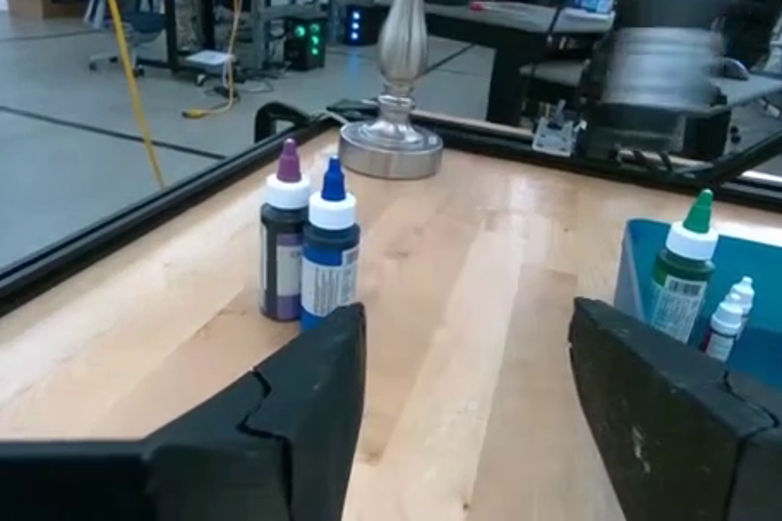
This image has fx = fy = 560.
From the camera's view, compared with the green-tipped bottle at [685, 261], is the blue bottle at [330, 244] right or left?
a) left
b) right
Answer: a
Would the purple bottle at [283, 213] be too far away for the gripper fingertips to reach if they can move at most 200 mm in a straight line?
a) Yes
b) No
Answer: a
